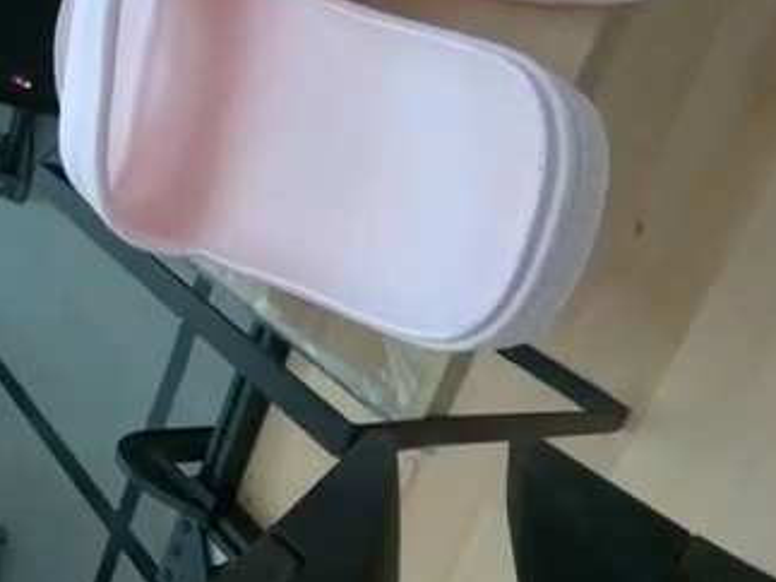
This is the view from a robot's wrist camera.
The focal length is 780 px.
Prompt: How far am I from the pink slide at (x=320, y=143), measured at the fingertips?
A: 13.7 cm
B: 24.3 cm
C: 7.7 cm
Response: A

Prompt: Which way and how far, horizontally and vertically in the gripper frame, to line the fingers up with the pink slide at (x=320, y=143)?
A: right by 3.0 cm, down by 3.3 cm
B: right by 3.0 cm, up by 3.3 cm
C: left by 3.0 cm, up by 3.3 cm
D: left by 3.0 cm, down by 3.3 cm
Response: C

